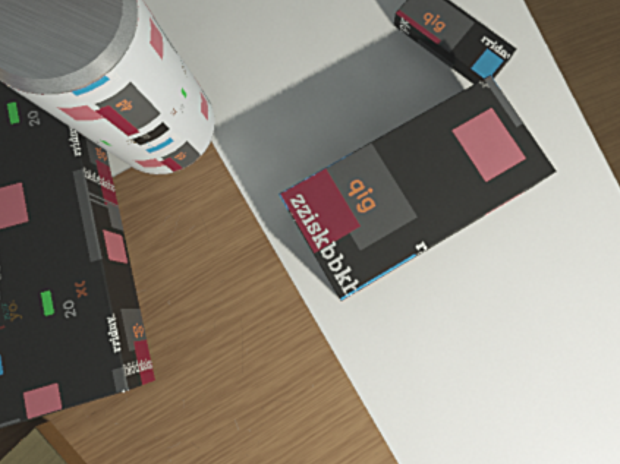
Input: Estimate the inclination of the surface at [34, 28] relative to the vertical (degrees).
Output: 90 degrees
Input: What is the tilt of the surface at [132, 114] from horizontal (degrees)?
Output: 90 degrees
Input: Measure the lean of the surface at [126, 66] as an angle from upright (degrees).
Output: 0 degrees
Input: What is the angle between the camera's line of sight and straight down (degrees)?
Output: 10 degrees
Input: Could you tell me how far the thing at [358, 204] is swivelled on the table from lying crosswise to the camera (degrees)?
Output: 30 degrees
